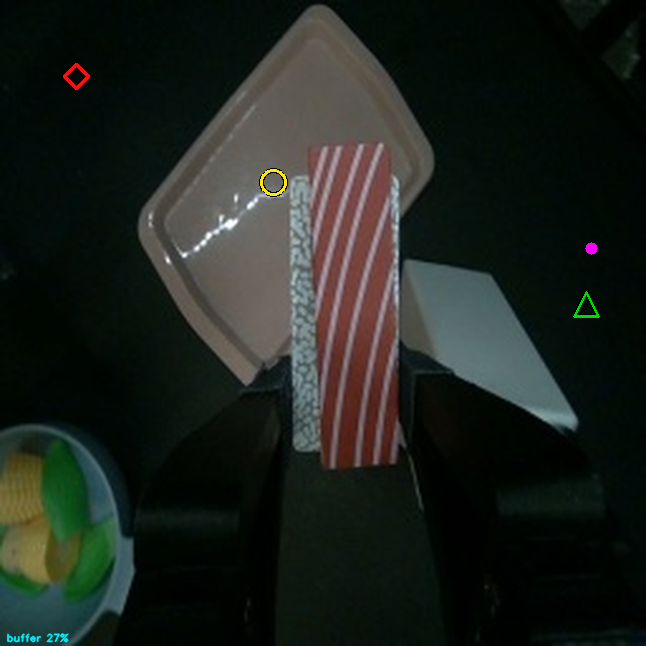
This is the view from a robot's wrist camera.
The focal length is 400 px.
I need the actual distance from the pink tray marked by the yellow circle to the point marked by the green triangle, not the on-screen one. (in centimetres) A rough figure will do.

Around 29 cm.

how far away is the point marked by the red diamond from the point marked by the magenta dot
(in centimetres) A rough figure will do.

Around 48 cm.

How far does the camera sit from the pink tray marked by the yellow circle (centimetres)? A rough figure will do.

Around 36 cm.

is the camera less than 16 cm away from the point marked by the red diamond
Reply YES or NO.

NO.

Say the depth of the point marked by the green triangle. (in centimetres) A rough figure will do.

Around 35 cm.

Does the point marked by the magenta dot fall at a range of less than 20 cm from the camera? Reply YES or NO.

NO.

